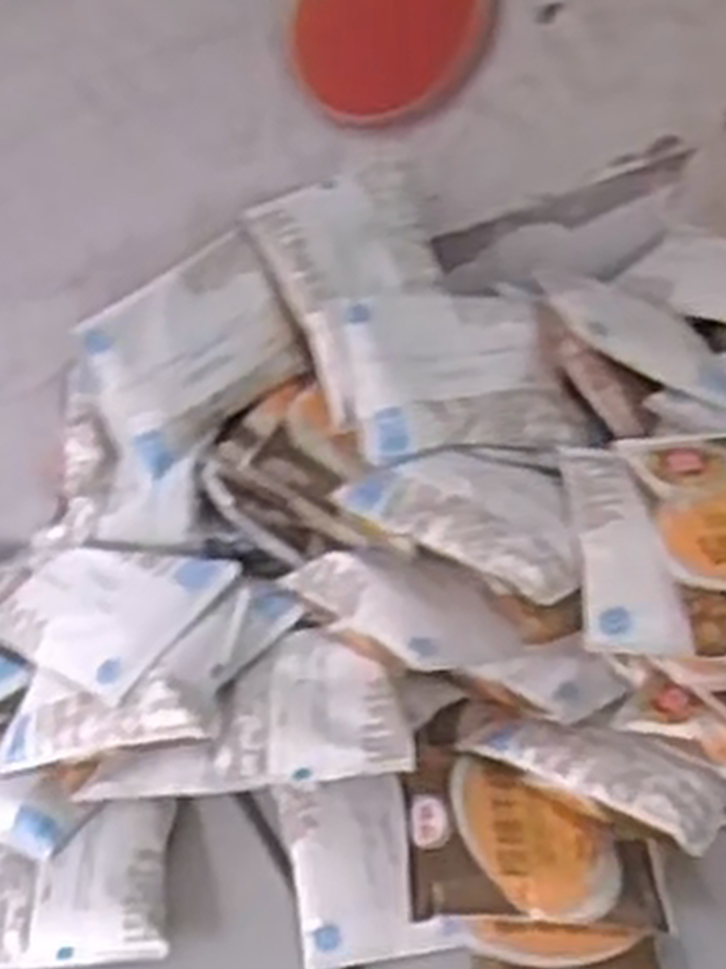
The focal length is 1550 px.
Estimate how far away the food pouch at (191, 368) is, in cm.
82.1
